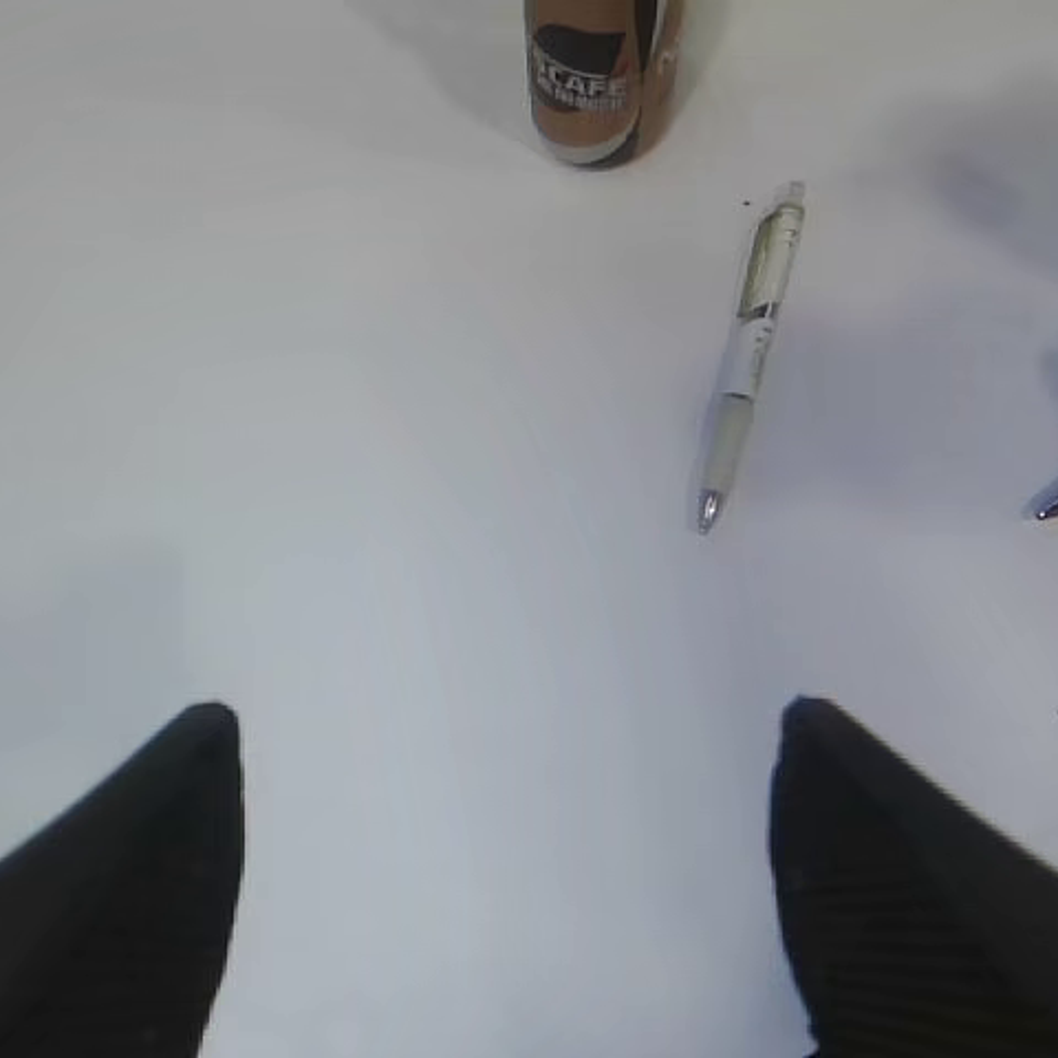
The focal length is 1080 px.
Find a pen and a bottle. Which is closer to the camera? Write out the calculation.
Pen: at (776, 236), depth ≈ 42.6 cm
Bottle: at (600, 54), depth ≈ 37.4 cm
Comparison: 37.4 < 42.6
Closer to the camera: bottle
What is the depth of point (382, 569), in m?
0.414
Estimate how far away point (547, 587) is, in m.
0.407
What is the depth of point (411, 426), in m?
0.427
